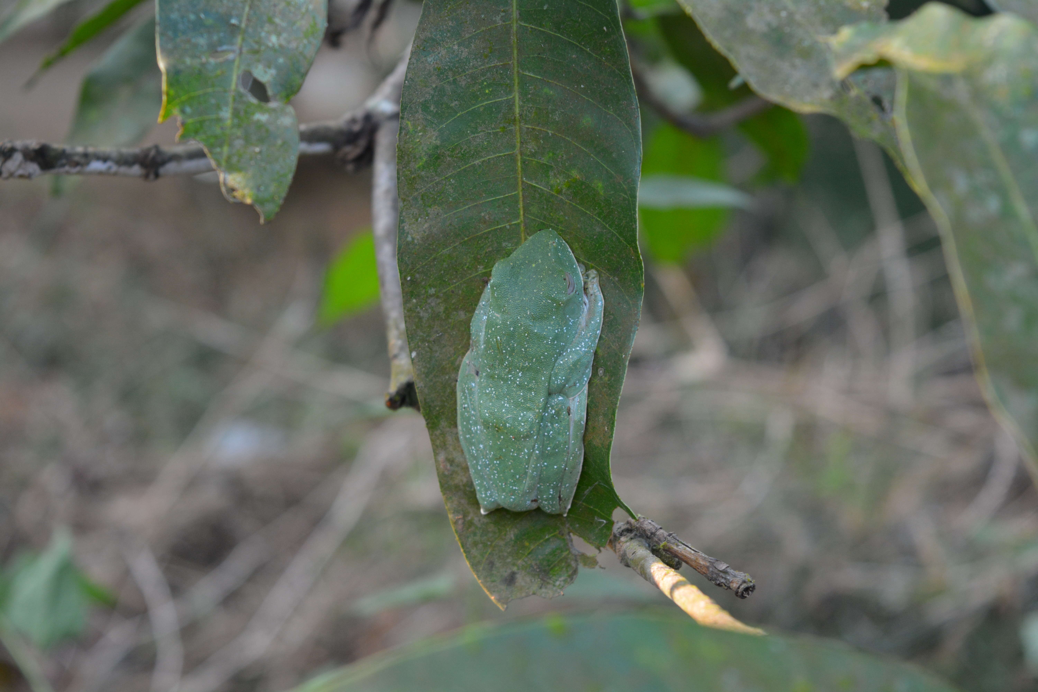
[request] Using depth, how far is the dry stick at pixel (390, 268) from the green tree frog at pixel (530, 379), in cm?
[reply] 4.7 cm
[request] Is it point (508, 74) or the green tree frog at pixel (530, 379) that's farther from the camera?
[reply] the green tree frog at pixel (530, 379)
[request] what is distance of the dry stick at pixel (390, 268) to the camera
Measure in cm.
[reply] 20.0 cm
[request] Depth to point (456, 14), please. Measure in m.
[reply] 0.173 m
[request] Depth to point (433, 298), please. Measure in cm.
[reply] 17.9 cm
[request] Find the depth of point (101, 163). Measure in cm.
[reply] 18.3 cm
